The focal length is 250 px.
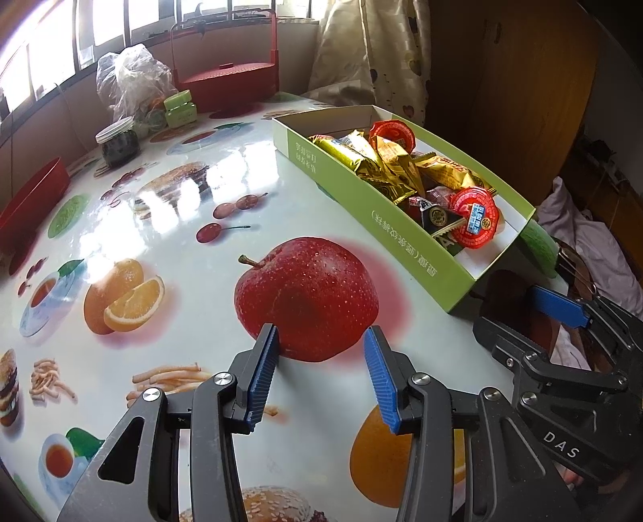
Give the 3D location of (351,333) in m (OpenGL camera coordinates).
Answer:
(0.017, -0.035, -0.130)

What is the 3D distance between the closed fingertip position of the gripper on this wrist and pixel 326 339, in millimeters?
6

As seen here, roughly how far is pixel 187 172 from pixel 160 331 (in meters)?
0.18

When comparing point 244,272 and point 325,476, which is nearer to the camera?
point 325,476

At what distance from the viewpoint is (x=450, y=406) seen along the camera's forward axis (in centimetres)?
6.0

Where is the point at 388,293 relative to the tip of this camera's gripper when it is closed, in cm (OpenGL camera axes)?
(4.2, 2.0, -1.5)

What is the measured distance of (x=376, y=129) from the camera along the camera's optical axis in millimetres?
209

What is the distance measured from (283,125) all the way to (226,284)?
16.4 cm

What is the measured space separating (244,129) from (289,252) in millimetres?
245

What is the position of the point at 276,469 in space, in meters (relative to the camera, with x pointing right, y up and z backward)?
(-0.020, -0.093, -0.085)

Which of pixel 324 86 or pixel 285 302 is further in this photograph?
pixel 324 86

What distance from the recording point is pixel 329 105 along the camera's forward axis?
1.203ft

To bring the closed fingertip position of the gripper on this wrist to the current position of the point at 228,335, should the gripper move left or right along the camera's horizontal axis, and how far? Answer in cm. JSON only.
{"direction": "left", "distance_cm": 4.9}

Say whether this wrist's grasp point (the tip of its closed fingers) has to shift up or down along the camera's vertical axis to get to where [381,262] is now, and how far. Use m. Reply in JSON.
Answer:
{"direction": "up", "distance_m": 0.039}

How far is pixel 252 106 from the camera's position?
373mm

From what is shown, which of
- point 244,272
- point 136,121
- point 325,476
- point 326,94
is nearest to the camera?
point 325,476

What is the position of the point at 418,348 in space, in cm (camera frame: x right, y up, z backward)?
(5.5, -4.4, -12.5)

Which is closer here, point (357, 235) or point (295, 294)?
point (295, 294)

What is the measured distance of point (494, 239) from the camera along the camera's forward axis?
0.18 metres

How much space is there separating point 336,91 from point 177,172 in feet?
1.81

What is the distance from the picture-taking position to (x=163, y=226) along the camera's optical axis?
0.573 feet

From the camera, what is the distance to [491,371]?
0.375ft

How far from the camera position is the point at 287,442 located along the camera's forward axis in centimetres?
9.4

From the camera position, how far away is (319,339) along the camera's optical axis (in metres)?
0.13

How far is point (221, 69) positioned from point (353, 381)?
22.87 inches

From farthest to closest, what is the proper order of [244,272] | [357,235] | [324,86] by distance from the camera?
[324,86]
[357,235]
[244,272]

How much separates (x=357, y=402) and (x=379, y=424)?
17 mm
